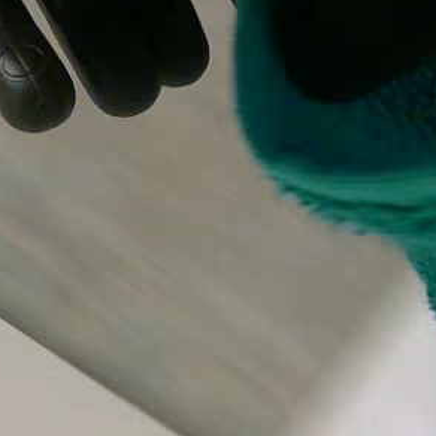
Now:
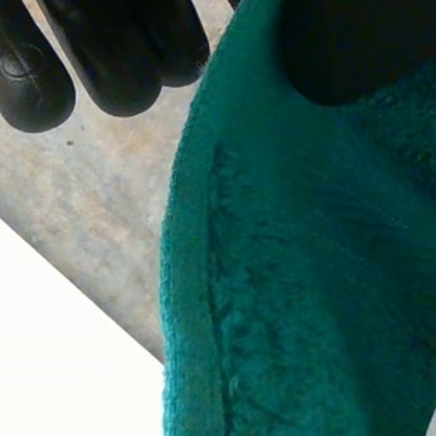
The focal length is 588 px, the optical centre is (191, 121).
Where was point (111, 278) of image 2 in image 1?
[22, 290]
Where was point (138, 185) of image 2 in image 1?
[41, 185]
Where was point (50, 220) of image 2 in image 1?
out of view
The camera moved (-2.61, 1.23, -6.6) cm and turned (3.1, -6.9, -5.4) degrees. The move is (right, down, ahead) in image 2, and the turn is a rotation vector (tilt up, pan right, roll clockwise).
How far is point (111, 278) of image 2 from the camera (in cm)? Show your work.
Match in image 1: (22, 290)
Lens distortion: small
With the camera's turn undone = (22, 290) rotated by (-3.1, 6.9, 5.4) degrees = (78, 306)
Disparity in x = 78 − 111 = -33 px
Pixels from centre = 78 − 191 = -113 px
Depth = (focal length × move right − pixels from centre × move ahead) ÷ disparity = (588 × (-2.61) − (-113) × (-6.6)) ÷ (-33) = (-1534.68 − 745.8) ÷ (-33) = -2280.48 ÷ (-33) = 69.1 cm
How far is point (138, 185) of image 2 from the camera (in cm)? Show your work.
Match in image 1: (41, 185)
Lens distortion: small
With the camera's turn undone = (41, 185) rotated by (-3.1, 6.9, 5.4) degrees = (107, 205)
Disparity in x = 107 − 138 = -31 px
Pixels from centre = 107 − 191 = -84 px
Depth = (focal length × move right − pixels from centre × move ahead) ÷ disparity = (588 × (-2.61) − (-84) × (-6.6)) ÷ (-31) = (-1534.68 − 554.4) ÷ (-31) = -2089.08 ÷ (-31) = 67.4 cm
